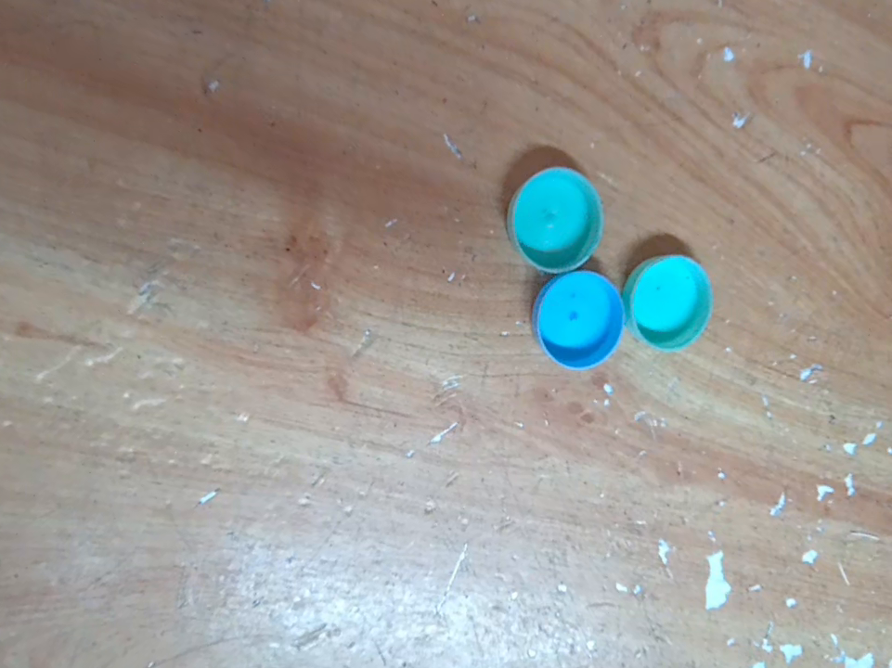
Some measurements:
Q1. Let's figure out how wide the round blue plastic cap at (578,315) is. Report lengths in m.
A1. 0.027

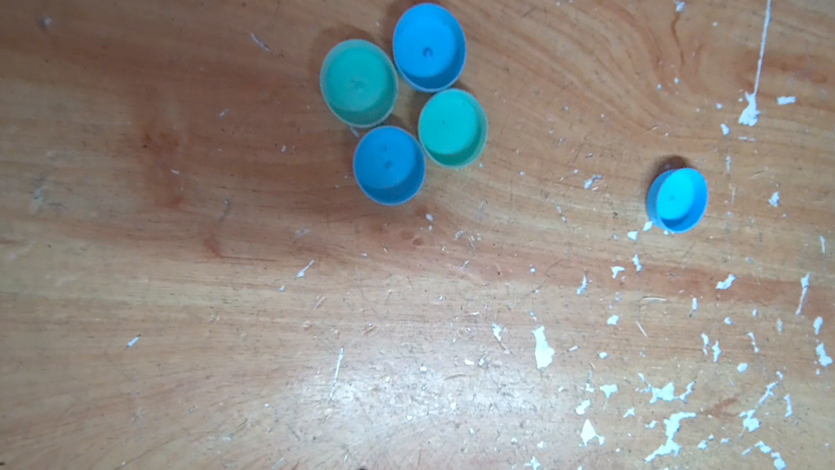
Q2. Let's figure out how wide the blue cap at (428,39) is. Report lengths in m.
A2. 0.027

